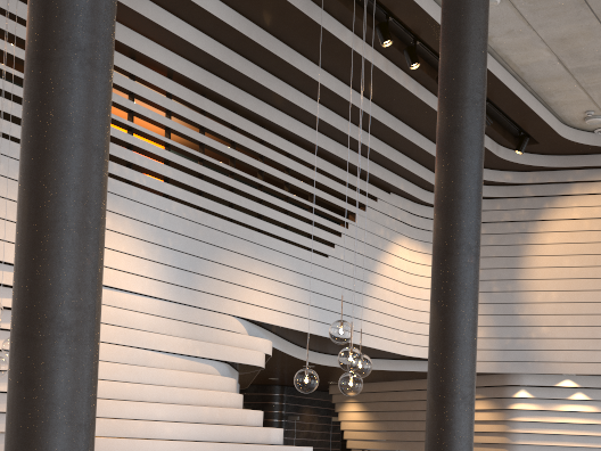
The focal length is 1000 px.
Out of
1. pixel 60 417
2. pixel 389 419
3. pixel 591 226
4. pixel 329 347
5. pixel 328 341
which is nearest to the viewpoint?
pixel 60 417

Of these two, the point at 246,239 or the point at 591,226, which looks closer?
the point at 246,239

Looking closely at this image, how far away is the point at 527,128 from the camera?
47.5ft

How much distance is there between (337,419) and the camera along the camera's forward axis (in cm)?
2008

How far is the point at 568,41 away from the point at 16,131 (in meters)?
6.53

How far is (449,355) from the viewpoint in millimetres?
7797

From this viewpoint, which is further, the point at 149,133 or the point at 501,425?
the point at 501,425

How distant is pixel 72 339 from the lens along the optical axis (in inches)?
159

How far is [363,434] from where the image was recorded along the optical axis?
19110 mm

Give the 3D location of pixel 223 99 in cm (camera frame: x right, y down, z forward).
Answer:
(-86, -137, 1151)

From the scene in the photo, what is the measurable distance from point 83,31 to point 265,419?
55.7 ft

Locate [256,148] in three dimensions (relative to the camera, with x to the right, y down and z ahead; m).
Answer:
(-0.52, -0.88, 12.12)

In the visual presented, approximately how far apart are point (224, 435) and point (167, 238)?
212 cm

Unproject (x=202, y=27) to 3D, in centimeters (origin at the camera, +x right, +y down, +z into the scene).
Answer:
(-100, -195, 1056)

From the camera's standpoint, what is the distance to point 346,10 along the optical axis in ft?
36.1

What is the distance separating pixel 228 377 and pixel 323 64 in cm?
374

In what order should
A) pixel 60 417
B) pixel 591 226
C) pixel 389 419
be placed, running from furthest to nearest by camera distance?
pixel 389 419 > pixel 591 226 > pixel 60 417

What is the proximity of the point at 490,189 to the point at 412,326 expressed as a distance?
2437 millimetres

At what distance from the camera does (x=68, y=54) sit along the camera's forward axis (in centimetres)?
427

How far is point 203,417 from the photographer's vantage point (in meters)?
9.89

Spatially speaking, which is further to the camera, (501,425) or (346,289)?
(501,425)

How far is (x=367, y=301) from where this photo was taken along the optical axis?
14.2 metres

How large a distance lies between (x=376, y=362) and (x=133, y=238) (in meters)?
6.85
